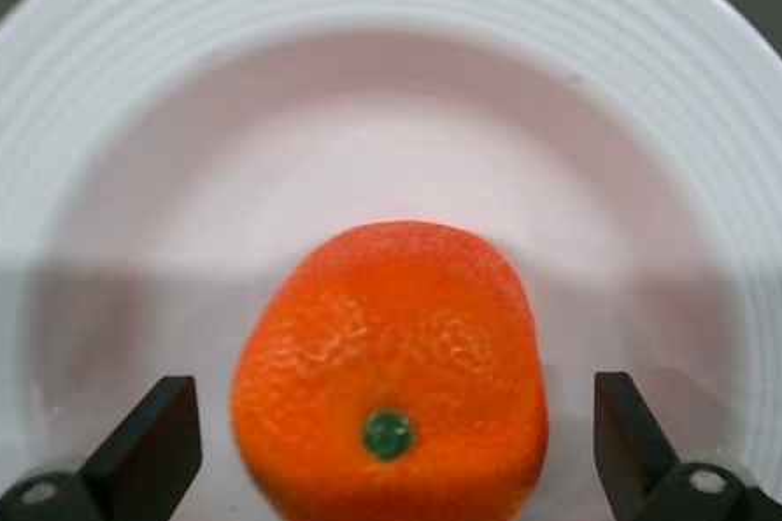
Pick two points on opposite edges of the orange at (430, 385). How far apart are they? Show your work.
Actual size ≈ 6.0 cm
Endpoints: (231, 416), (541, 368)
Size in the image = √((541 - 231)² + (416 - 368)²) = 314 px
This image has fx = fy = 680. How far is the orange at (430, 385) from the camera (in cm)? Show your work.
Depth = focal length × actual size / size in the image = 680 × 6.0 / 314 = 13.0 cm
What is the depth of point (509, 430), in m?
0.125
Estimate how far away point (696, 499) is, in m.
0.101
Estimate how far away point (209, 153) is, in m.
0.159
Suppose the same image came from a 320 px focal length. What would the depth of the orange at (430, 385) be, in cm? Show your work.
Depth = focal length × actual size / size in the image = 320 × 6.0 / 314 = 6.1 cm
